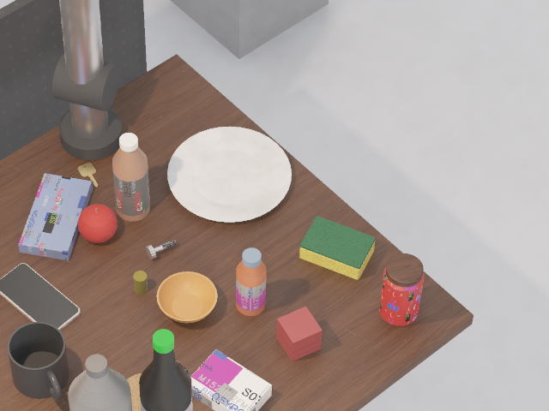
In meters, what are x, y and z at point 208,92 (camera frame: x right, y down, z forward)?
(-0.119, -0.204, 3.067)

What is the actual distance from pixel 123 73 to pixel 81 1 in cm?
55.4

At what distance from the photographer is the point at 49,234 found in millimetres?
2830

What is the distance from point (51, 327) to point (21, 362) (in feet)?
0.309

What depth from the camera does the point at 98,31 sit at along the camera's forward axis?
2767 millimetres

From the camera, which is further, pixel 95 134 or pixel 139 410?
pixel 95 134

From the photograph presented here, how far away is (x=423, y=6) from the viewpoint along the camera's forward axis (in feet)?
13.749

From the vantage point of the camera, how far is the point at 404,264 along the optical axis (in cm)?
268.6

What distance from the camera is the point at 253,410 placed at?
8.644 feet

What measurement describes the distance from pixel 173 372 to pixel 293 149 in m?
1.530

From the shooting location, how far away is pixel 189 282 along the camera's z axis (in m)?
2.784

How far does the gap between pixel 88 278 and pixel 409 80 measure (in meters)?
1.441

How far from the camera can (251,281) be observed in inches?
105.98

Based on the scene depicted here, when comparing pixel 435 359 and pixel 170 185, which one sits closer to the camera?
pixel 170 185

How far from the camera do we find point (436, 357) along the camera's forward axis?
3551mm

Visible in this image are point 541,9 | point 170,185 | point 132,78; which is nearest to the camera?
point 170,185

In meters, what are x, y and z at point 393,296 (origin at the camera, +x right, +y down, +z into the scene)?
(0.188, 0.144, 2.697)
